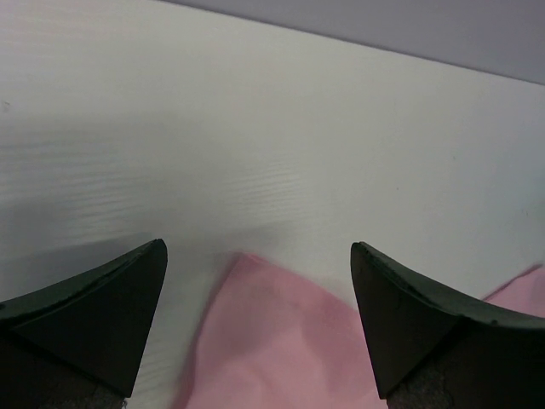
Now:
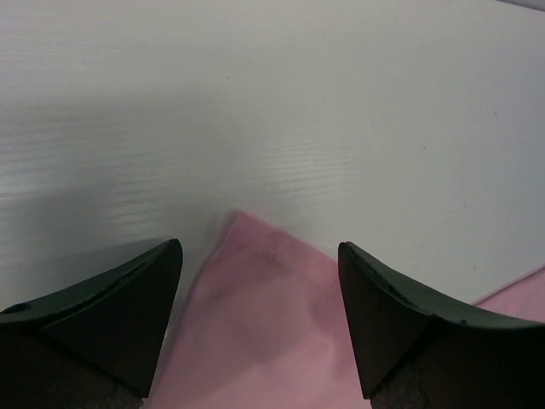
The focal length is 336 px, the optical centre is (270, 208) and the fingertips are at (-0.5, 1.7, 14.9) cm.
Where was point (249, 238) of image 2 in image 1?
[250, 276]
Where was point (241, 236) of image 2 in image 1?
[243, 274]
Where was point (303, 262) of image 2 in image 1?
[299, 293]
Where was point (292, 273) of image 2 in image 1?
[289, 304]
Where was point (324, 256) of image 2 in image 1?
[319, 288]
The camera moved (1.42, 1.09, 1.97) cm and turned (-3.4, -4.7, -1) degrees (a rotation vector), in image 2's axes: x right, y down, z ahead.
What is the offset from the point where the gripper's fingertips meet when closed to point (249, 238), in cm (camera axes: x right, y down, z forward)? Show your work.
Match in image 1: (250, 276)
Lens distortion: small
Without the rotation = (250, 276) rotated by (3.4, 4.7, 1) degrees = (277, 255)
Parallax in x = 277 − 249 = 28 px
Pixels from centre = 277 − 270 = 7 px
Depth = (focal length × move right − pixels from centre × move ahead) / parallax = (336 × 1.42 − 7 × 1.97) / 28 = (477.12 − 13.79) / 28 = 463.33 / 28 = 16.5 cm
Right of the camera = (x − centre x) × depth / focal length = (249 − 270) × 16.5 / 336 = -1.0 cm
Down from the camera = (y − centre y) × depth / focal length = (238 − 208) × 16.5 / 336 = 1.5 cm
Offset = (right, down, depth) − fingertips = (-1.0, 1.5, 16.5) − (-0.5, 1.7, 14.9) = (-0.5, -0.2, 1.6) cm
Is that point where the fingertips would close? maybe
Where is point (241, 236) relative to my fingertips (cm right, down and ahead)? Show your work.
Match in image 1: (243, 274)
Lens distortion: small
Without the rotation = (243, 274) rotated by (3.4, 4.7, 1) degrees = (270, 253)
Parallax in x = 270 − 241 = 29 px
Pixels from centre = 270 − 270 = 0 px
Depth = (focal length × move right − pixels from centre × move ahead) / parallax = (336 × 1.42 − 0 × 1.97) / 29 = (477.12 − 0) / 29 = 477.12 / 29 = 16.5 cm
Right of the camera = (x − centre x) × depth / focal length = (241 − 270) × 16.5 / 336 = -1.4 cm
Down from the camera = (y − centre y) × depth / focal length = (236 − 208) × 16.5 / 336 = 1.4 cm
Offset = (right, down, depth) − fingertips = (-1.4, 1.4, 16.5) − (-0.5, 1.7, 14.9) = (-0.9, -0.3, 1.6) cm
Is that point where the fingertips would close? maybe
